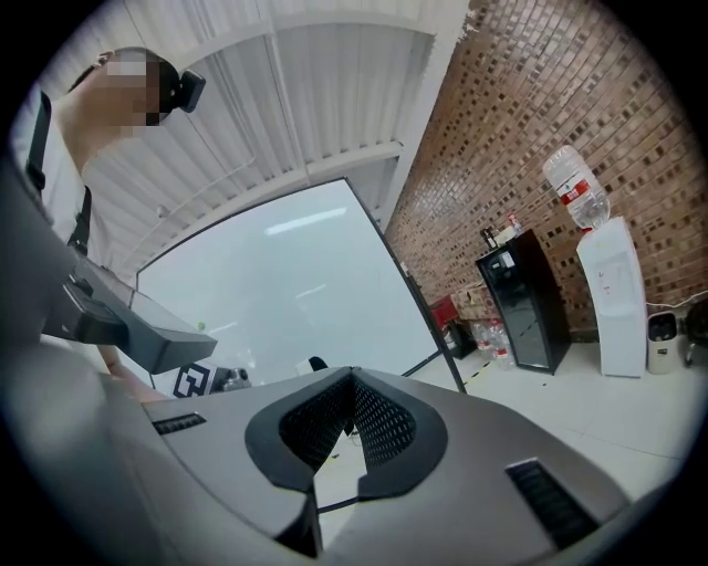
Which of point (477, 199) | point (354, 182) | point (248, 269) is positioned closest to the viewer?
point (248, 269)

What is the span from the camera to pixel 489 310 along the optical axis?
4.493 feet

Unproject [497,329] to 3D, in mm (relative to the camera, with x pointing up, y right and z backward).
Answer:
(-519, 1486, -1338)

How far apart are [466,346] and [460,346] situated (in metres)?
0.124

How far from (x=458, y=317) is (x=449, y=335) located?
0.840 metres

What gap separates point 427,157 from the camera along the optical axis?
1.764m

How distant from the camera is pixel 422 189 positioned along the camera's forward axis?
86.40 inches

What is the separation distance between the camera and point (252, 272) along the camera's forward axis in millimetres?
655

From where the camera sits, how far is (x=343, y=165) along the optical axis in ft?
6.755

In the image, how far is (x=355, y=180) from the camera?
267.7 centimetres

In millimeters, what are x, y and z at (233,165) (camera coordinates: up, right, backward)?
(1277, -1310, -1424)

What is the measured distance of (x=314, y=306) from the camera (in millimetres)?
648

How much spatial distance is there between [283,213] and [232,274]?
369 millimetres

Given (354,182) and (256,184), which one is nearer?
(256,184)

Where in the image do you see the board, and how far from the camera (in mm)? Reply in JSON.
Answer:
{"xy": [299, 286], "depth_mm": 662}

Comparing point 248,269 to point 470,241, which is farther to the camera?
point 470,241

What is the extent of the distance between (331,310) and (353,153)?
2.398 m

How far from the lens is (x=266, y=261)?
26.59 inches
